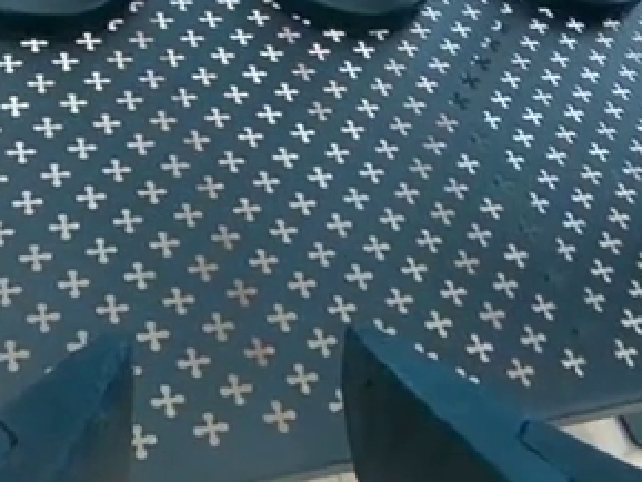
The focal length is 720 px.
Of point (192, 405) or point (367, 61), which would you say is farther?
point (367, 61)

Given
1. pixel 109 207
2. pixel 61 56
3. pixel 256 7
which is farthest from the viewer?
pixel 256 7

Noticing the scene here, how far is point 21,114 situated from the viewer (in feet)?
0.59

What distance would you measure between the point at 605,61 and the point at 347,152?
0.11 m

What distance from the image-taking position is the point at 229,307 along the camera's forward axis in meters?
0.17

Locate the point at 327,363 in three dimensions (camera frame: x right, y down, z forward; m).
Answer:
(0.001, 0.029, 0.174)

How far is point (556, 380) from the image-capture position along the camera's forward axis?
19.3 centimetres

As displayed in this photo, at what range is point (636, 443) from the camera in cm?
35.9

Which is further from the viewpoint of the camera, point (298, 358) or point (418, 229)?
point (418, 229)

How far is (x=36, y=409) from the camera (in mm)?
71

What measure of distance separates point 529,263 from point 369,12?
9.4cm

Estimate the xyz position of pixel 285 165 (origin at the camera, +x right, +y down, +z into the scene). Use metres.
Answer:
(-0.011, -0.021, 0.202)

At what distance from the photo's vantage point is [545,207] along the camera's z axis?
8.86 inches

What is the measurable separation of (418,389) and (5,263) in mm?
112

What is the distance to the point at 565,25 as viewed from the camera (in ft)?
0.91

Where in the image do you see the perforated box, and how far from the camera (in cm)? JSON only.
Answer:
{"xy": [365, 209], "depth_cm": 20.3}

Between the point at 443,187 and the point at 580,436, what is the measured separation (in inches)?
7.38

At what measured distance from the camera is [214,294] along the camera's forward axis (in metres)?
0.17
